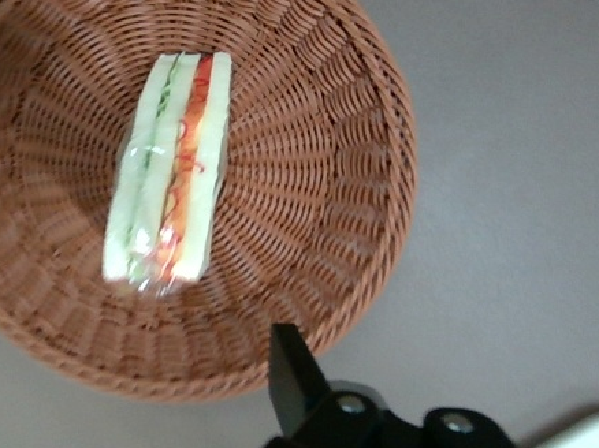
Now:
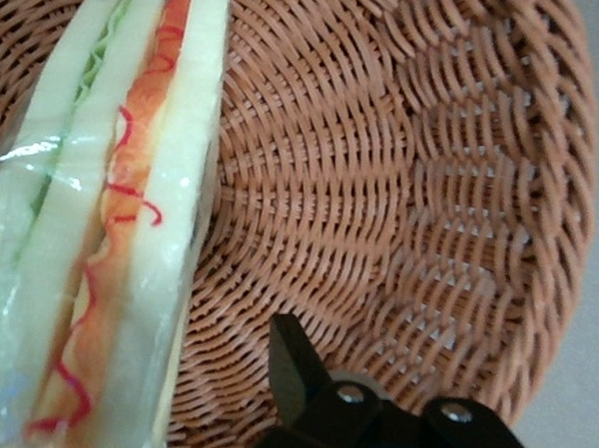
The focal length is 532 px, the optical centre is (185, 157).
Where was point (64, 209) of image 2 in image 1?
[159, 166]
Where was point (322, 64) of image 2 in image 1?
[282, 96]
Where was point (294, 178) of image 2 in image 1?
[268, 159]
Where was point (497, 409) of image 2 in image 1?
[374, 277]
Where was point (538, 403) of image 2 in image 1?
[419, 296]
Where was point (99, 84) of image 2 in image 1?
[168, 108]
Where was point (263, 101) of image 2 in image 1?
[250, 117]
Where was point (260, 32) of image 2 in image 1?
[248, 79]
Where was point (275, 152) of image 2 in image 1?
[257, 144]
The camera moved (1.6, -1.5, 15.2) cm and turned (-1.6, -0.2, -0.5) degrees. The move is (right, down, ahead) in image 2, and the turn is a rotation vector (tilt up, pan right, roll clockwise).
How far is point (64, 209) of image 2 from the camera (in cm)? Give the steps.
Same point in image 1: (159, 166)
Lens distortion: small
With the camera's turn undone = (159, 166) rotated by (1.6, 0.2, 0.5) degrees = (161, 151)
Disparity in x = 161 - 64 = 97 px
Pixels from centre = 161 - 185 = -24 px
Depth = (focal length × move right - pixels from centre × move ahead) / disparity = (532 × 1.6 - (-24) × 15.2) / 97 = (851.2 - (-364.8)) / 97 = 1216 / 97 = 12.5 cm
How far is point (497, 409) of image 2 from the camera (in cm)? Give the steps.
Same point in image 1: (374, 277)
Lens distortion: small
With the camera's turn undone = (374, 277) rotated by (1.6, 0.2, 0.5) degrees = (374, 263)
Disparity in y = 263 - 409 = -146 px
Pixels from centre = 263 - 157 = 106 px
Depth = (focal length × move down - pixels from centre × move ahead) / disparity = (532 × (-1.5) - 106 × 15.2) / (-146) = (-798 - 1611.2) / (-146) = -2409.2 / (-146) = 16.5 cm
